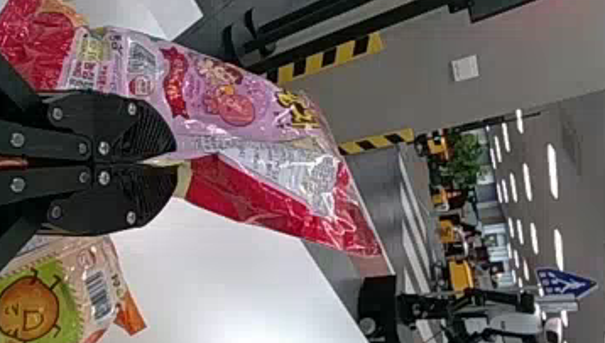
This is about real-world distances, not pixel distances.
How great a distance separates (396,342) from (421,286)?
392.0cm

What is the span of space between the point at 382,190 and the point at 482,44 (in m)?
3.439

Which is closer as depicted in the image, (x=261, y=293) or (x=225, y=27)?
(x=261, y=293)

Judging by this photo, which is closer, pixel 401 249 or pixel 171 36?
pixel 171 36

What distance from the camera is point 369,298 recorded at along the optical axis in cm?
306.7

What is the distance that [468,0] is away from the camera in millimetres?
1112

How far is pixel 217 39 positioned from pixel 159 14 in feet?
1.450

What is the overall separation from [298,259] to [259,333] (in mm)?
197

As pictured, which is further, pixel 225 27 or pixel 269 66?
pixel 225 27

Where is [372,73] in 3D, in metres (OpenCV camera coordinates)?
(0.405, -0.570, 2.127)

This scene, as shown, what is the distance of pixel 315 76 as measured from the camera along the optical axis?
2209mm

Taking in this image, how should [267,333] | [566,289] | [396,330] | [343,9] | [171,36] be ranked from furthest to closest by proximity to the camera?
[566,289] > [396,330] > [343,9] > [171,36] > [267,333]

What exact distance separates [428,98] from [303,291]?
172.6 cm

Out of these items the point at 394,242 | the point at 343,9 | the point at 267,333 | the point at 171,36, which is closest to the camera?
the point at 267,333

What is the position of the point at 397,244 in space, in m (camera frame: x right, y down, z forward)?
(1.373, 1.048, 5.378)

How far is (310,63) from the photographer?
2119mm

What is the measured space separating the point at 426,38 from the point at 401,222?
4486 millimetres

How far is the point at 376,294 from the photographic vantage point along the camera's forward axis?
306.1cm

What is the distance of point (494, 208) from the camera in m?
9.140

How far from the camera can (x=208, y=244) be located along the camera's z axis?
0.492 meters

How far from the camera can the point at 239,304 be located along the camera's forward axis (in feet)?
1.727

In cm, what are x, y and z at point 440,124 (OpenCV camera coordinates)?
(82.1, -28.4, 221.0)

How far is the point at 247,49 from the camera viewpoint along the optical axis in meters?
2.154
